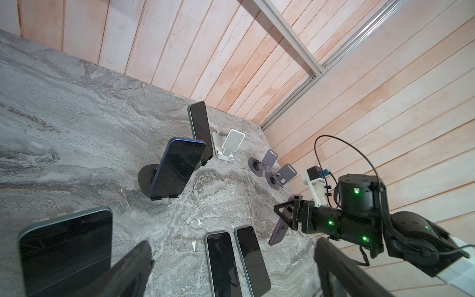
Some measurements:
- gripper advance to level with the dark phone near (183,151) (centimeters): 20.6
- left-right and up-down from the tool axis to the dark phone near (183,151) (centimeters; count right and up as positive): -8.3, -4.2
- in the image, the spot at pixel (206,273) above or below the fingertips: below
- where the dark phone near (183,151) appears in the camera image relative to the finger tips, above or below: above
